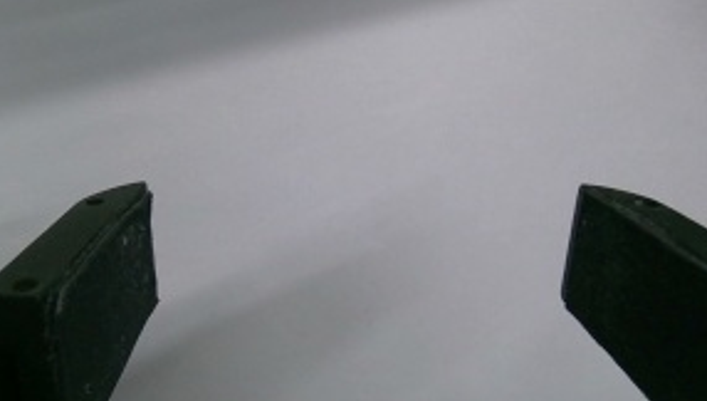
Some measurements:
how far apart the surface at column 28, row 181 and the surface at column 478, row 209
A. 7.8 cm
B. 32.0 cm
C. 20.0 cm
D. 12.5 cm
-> D. 12.5 cm
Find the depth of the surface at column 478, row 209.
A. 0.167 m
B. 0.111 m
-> A. 0.167 m
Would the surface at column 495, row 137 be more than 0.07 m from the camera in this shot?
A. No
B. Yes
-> B. Yes
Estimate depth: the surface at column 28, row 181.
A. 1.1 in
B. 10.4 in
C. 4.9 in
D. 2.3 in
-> C. 4.9 in
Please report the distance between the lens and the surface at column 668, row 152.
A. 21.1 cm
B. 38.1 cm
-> A. 21.1 cm
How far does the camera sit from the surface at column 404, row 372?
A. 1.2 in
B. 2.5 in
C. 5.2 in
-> C. 5.2 in
